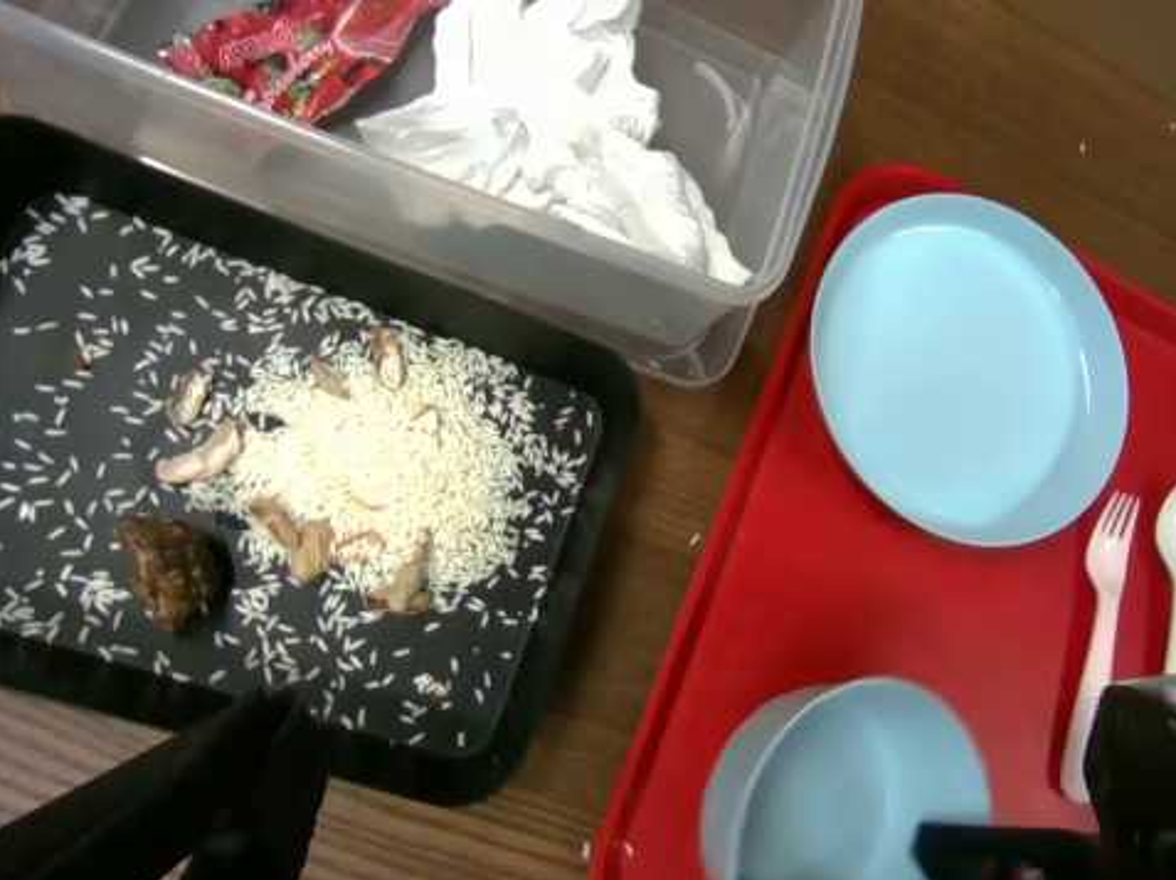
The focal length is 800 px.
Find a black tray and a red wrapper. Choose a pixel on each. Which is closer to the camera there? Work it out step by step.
Black tray: pixel (6, 163), depth ≈ 30.4 cm
Red wrapper: pixel (287, 52), depth ≈ 35.0 cm
Depths: 30.4 < 35.0
Closer: black tray
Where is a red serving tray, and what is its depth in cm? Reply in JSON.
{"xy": [834, 595], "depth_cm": 38.4}
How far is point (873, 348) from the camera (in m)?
0.412
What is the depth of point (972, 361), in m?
0.427
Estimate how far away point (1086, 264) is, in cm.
45.3
